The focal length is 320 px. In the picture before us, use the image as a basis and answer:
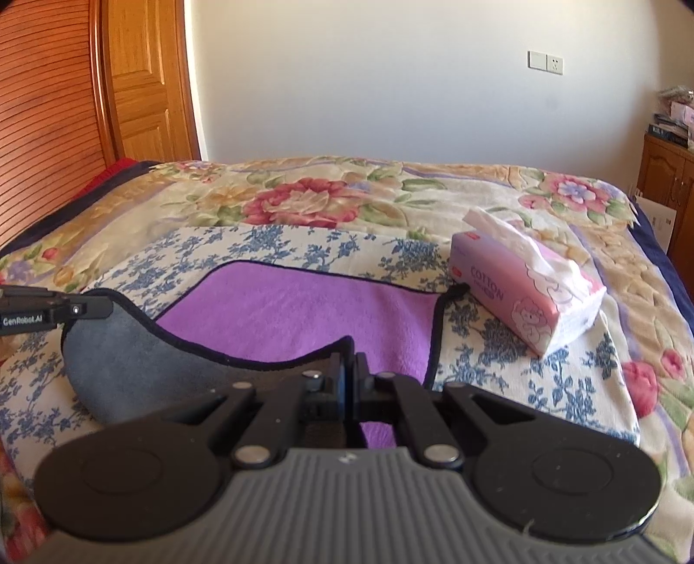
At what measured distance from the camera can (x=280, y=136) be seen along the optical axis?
1.609 metres

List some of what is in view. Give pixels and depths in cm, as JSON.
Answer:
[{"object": "tissue pack", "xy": [524, 300], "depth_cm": 24.6}]

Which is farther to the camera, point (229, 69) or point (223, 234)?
point (229, 69)

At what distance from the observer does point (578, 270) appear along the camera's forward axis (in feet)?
0.737

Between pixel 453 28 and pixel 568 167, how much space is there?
0.835 metres

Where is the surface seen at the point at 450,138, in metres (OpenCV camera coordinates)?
(0.480, -0.683, 1.347)

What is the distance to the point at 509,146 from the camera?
126.4 centimetres

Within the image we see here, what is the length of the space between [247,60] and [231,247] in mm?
1537

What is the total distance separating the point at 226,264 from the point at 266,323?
14.6 cm

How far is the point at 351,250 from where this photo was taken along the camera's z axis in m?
0.417

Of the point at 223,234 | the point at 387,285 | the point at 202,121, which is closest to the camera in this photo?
the point at 387,285

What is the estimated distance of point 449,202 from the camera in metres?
0.603

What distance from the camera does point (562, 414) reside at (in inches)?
7.59

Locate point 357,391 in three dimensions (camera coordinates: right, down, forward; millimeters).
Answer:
(3, 34, 97)

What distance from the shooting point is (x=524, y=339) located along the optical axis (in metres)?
0.256

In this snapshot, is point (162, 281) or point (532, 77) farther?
point (532, 77)

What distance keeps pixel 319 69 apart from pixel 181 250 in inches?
52.89

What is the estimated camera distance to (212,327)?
0.960 ft
